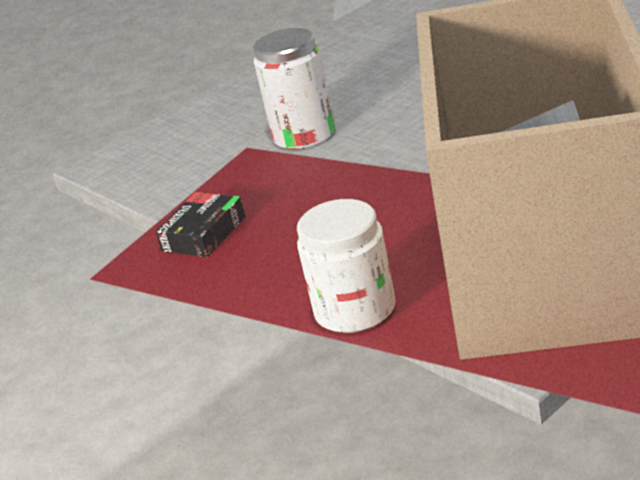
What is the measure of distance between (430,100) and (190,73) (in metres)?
2.83

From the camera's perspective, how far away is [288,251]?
49.68 inches

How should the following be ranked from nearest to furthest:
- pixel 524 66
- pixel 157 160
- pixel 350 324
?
pixel 350 324 < pixel 524 66 < pixel 157 160

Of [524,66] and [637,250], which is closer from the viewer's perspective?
[637,250]

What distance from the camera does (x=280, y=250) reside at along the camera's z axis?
126.7 cm

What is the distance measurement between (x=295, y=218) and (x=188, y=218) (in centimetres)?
12.3

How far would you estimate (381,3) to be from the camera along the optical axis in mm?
1838

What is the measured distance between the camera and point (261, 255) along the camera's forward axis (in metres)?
1.27

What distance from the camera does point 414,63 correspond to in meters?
1.62

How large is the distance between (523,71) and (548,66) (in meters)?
0.03

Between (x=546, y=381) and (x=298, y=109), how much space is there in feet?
1.84

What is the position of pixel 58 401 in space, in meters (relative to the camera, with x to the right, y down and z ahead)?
(-0.549, 0.339, 2.402)

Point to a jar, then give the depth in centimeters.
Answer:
(345,265), 106.6 centimeters

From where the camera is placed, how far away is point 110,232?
116.82 inches

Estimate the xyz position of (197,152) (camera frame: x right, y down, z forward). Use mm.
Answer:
(-162, -116, 1515)

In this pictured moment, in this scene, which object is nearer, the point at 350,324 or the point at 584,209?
the point at 584,209

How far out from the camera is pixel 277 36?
1.44 m

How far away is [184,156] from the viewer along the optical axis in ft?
4.96
